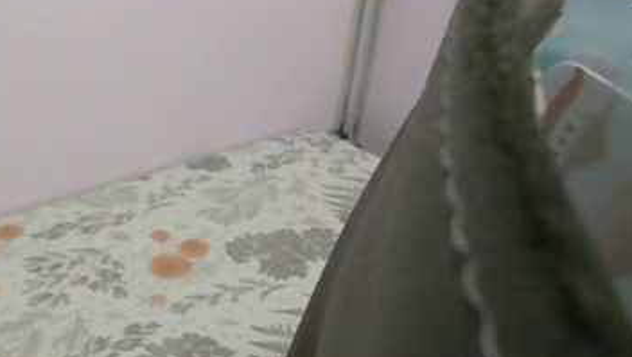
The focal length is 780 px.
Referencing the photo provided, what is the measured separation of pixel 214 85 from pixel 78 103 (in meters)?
0.18

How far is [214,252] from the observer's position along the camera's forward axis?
0.76 metres

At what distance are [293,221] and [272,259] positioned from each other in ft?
0.27

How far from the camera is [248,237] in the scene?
788mm

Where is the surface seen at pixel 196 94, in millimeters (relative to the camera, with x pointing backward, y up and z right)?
(-889, 97, -137)

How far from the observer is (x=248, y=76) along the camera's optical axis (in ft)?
3.10

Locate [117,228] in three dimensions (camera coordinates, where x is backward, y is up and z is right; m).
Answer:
(-0.766, -0.049, -0.195)

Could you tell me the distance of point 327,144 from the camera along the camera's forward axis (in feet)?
3.37

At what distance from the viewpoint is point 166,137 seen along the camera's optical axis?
2.894ft

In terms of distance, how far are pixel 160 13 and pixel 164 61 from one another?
0.06 m

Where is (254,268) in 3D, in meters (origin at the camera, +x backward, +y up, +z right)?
(-0.740, -0.084, -0.059)

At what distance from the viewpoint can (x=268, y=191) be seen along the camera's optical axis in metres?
0.89

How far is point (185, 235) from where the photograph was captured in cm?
77.1

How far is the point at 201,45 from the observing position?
0.87 metres

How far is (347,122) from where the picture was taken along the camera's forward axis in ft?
3.63
